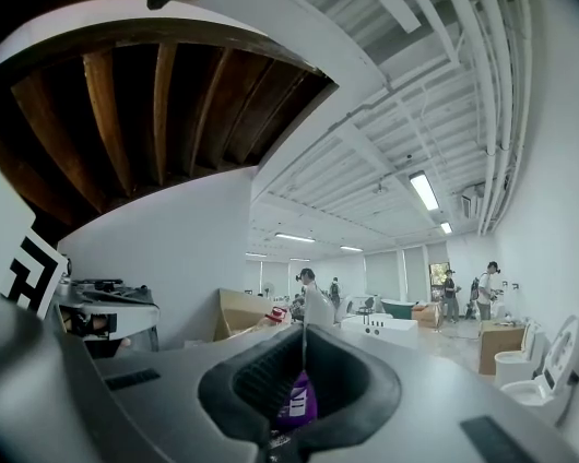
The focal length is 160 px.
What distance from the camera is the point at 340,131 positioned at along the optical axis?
1260 mm

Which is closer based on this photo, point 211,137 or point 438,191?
point 211,137

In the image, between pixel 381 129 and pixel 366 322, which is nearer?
pixel 381 129

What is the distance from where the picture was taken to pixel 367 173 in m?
2.060

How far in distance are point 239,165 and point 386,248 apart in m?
4.751

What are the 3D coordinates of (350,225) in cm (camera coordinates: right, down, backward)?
(148.4, -16.1, -389.3)

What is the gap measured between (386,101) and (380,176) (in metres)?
1.422

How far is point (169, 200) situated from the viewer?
4.329ft

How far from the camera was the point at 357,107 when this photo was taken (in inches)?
39.32

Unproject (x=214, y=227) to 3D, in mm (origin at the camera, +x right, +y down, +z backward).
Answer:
(-725, -44, -1554)

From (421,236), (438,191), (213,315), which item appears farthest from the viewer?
(421,236)

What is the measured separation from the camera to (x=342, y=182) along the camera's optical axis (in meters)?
2.333

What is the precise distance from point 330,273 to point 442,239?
3733 millimetres

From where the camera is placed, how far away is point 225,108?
935 millimetres

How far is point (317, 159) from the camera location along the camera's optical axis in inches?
75.21

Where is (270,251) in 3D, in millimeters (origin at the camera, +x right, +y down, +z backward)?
(-617, 642, -5249)

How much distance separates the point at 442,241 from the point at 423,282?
133.5cm

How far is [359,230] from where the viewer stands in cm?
423.9

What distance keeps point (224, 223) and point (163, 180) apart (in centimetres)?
68.0

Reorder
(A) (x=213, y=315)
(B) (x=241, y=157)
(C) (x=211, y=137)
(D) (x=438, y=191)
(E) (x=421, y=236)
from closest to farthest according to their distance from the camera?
1. (C) (x=211, y=137)
2. (A) (x=213, y=315)
3. (B) (x=241, y=157)
4. (D) (x=438, y=191)
5. (E) (x=421, y=236)

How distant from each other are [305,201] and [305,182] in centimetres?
59.2

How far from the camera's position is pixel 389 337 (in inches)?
88.01

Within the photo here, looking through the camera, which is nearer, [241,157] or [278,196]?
[241,157]
